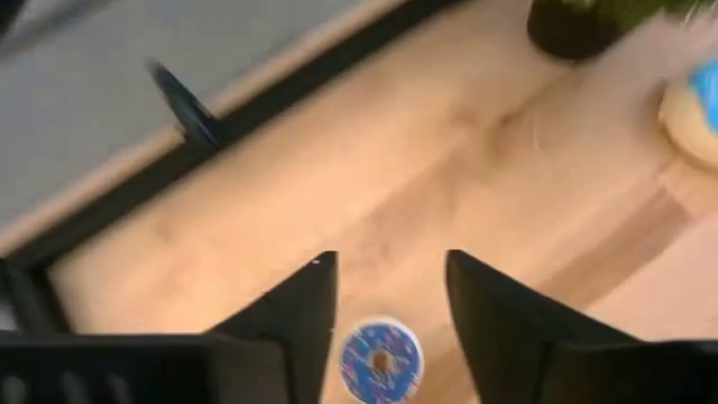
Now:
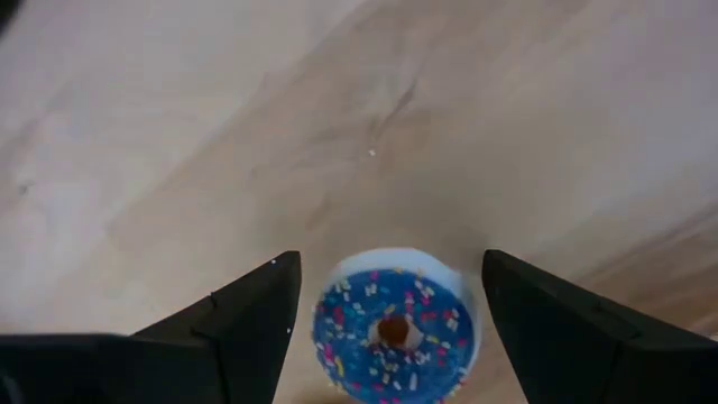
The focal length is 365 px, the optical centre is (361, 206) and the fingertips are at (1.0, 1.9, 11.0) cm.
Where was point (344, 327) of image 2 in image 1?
[358, 354]
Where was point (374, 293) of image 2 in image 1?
[373, 335]
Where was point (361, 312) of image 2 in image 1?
[367, 345]
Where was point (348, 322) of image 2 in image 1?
[360, 351]
